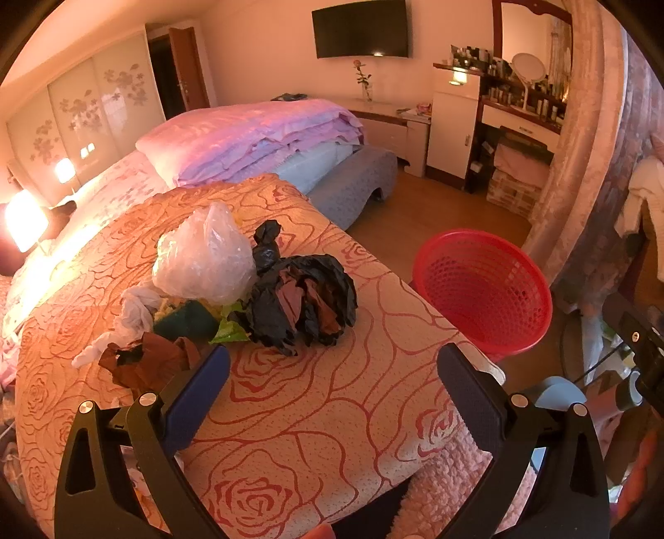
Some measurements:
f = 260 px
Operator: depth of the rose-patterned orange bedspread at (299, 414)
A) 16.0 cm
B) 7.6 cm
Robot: A
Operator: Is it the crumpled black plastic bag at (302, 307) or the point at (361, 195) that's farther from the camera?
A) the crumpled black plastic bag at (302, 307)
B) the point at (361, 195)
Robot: B
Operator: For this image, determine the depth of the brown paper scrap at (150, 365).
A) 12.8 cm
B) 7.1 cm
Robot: A
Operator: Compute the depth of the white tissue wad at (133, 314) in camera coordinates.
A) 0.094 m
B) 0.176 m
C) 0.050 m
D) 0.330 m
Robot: B
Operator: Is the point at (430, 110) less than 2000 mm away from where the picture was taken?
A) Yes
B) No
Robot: A
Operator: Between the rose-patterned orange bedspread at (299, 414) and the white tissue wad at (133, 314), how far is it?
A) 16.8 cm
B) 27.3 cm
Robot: A
